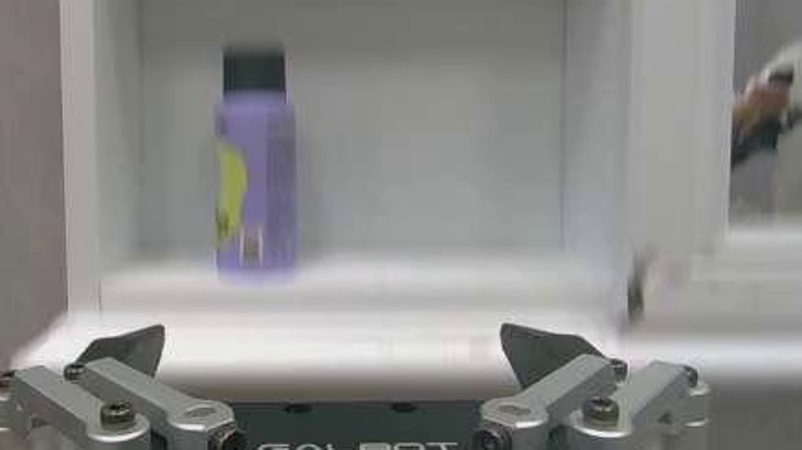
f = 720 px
Q: Report the depth value at the black cap at (254, 67).
Options: 179 mm | 82 mm | 388 mm | 38 mm
A: 388 mm
Q: Does the black cap at (254, 67) fit in 80 mm of space side to side?
Options: Yes | No
A: Yes
